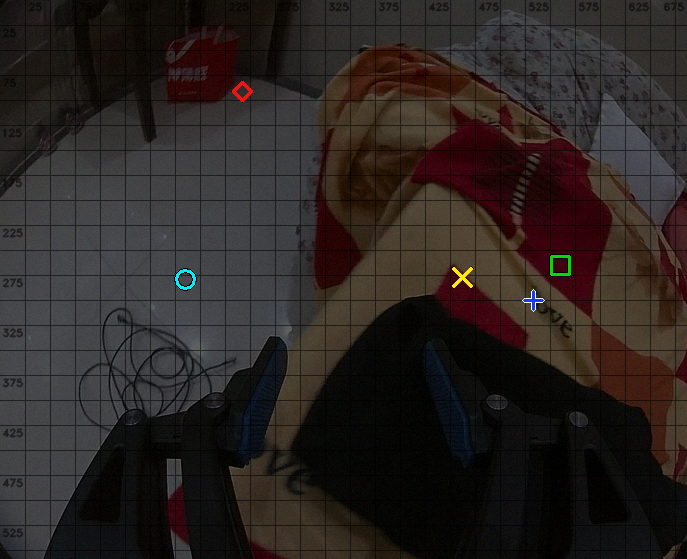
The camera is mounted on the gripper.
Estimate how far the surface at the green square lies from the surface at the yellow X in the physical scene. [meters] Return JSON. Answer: {"answer_m": 0.136}
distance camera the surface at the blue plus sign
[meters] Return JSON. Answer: {"answer_m": 0.216}
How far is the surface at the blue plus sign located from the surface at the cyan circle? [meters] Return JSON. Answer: {"answer_m": 0.745}
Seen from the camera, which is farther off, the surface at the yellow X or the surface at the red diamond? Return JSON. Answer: {"answer": "surface at the red diamond"}
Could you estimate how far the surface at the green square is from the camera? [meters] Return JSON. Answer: {"answer_m": 0.243}
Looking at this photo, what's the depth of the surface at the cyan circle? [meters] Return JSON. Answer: {"answer_m": 0.692}
